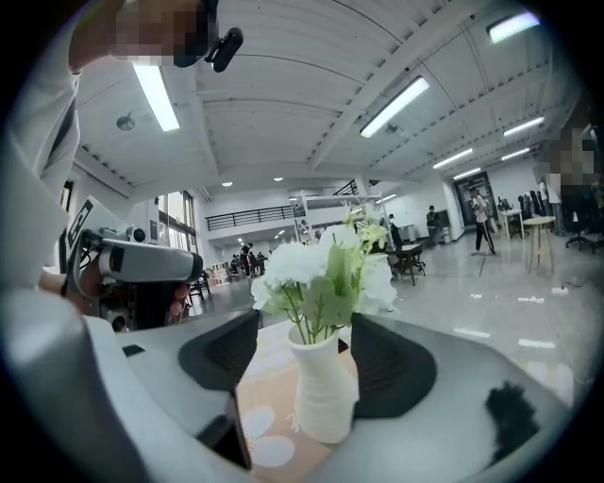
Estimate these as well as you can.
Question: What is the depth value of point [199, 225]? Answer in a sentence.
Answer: I'd estimate 5.35 m.

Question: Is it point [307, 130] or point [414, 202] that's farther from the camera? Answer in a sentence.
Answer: Point [414, 202] is more distant.

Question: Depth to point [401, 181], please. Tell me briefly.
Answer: 4.27 m.

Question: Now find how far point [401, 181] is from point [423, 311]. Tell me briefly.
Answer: Best guess: 4.64 m.

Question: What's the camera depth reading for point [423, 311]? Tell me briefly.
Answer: 1.40 m or so.

